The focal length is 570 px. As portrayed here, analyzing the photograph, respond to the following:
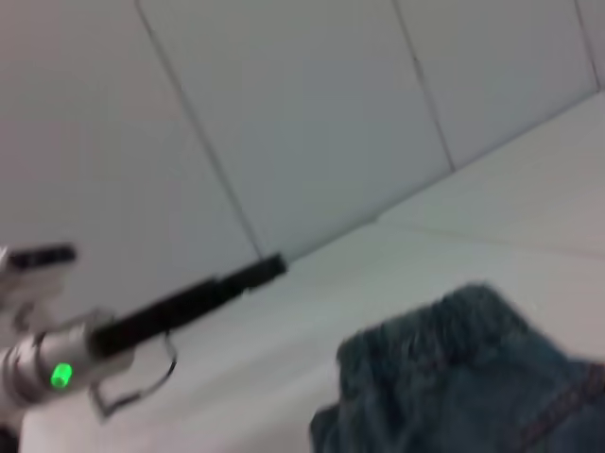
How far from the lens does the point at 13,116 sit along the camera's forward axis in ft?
2.448

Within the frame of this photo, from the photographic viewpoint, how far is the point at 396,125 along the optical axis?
97.5cm

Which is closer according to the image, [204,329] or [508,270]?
[508,270]

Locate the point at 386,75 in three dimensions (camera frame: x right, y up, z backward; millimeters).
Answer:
(128, 253, -953)

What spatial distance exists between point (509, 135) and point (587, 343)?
713mm

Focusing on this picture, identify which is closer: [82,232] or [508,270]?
[508,270]

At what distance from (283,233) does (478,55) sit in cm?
47.6

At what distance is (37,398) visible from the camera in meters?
0.415

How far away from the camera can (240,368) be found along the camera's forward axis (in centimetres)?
64.2

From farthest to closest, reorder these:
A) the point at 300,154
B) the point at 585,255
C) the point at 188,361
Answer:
the point at 300,154 → the point at 188,361 → the point at 585,255

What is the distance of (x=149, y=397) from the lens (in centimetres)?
66.7

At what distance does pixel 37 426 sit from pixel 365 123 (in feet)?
2.122

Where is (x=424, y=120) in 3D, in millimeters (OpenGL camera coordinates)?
(202, 187, -997)

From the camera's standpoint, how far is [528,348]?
1.398 feet

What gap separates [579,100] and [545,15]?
18.1cm

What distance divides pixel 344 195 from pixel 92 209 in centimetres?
39.3

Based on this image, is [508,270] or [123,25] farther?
[123,25]

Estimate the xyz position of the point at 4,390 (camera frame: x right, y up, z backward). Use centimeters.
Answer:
(-21.9, -11.7, -41.5)

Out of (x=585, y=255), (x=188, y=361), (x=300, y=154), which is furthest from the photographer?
(x=300, y=154)

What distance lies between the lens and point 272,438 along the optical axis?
1.601ft

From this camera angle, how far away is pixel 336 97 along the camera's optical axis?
3.024 ft

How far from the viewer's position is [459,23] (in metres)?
0.996

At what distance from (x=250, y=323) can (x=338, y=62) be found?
1.439ft
